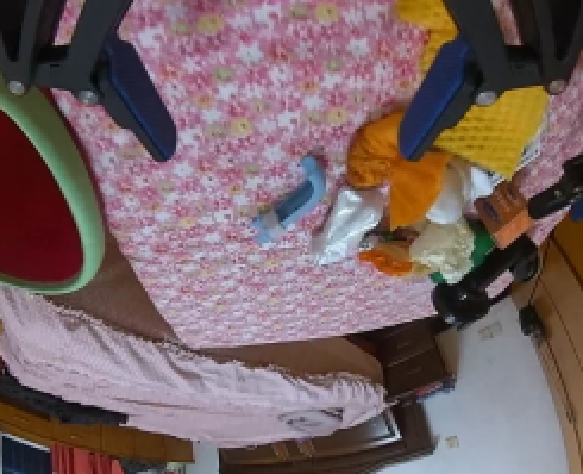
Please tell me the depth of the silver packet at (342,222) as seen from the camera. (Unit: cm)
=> 21.4 cm
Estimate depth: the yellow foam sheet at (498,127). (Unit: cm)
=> 13.5 cm
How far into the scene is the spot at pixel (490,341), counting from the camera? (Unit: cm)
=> 161.0 cm
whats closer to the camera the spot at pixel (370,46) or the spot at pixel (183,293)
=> the spot at pixel (370,46)
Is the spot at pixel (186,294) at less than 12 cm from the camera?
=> nope
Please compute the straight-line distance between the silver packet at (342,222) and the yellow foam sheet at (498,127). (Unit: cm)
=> 13.1 cm
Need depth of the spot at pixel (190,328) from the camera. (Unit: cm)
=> 34.8 cm
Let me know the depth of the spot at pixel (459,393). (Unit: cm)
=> 156.2 cm
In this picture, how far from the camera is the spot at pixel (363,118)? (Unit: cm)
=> 17.5 cm
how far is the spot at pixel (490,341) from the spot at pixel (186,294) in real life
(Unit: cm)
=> 212.1 cm
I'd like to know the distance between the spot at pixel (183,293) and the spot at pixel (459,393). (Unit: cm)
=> 208.5 cm
